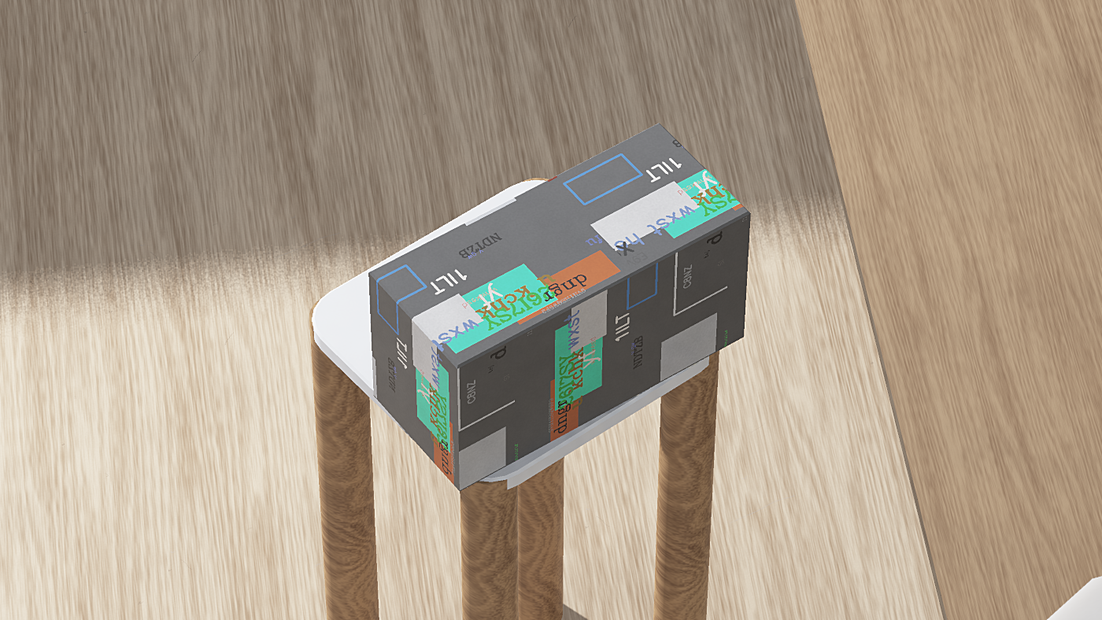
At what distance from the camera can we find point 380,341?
1.535 m

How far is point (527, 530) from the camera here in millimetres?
1767

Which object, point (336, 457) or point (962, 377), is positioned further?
point (962, 377)

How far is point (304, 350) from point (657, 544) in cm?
29.8

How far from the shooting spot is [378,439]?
1885mm

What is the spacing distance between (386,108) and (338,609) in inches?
14.71

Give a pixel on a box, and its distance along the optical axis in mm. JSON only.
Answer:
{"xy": [559, 304], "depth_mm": 1505}

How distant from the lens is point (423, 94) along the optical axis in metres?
2.024

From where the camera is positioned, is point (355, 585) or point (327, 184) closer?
point (355, 585)

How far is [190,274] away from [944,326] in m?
1.227

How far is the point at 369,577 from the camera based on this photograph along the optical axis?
169.8cm

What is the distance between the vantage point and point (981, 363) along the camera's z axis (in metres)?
3.069

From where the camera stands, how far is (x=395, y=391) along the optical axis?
60.82 inches

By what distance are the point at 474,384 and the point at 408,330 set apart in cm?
3.1

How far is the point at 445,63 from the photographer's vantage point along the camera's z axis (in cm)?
203.8

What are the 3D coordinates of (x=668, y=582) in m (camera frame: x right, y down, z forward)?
(0.045, 0.105, 1.681)

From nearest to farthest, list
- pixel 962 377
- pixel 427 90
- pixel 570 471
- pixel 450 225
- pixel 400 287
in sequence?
pixel 400 287 < pixel 450 225 < pixel 570 471 < pixel 427 90 < pixel 962 377

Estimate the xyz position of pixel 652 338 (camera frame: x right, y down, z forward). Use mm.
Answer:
(36, 10, 1548)
